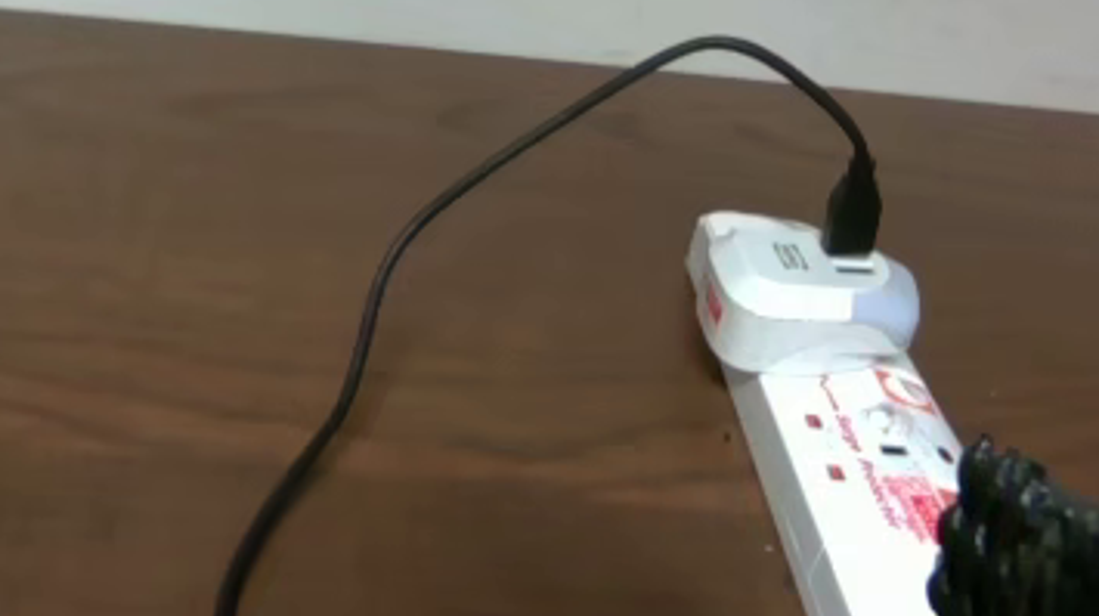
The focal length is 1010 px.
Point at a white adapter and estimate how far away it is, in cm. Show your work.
Position in the image: (803, 314)
Opposite edges: (760, 475), (945, 425)
Size in the image = sqrt((945 - 760)^2 + (475 - 425)^2) = 192 px
Physical size: about 6.3 cm
Depth = focal length * physical size / size in the image = 1010 * 6.3 / 192 = 33.1 cm
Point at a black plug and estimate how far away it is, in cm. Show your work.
Position in the image: (852, 199)
Opposite edges: (846, 254), (863, 157)
Size in the image = sqrt((863 - 846)^2 + (254 - 157)^2) = 98 px
Physical size: about 3.5 cm
Depth = focal length * physical size / size in the image = 1010 * 3.5 / 98 = 36.1 cm
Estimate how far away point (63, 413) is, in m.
0.333
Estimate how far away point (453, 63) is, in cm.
59.5
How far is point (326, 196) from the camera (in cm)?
45.9
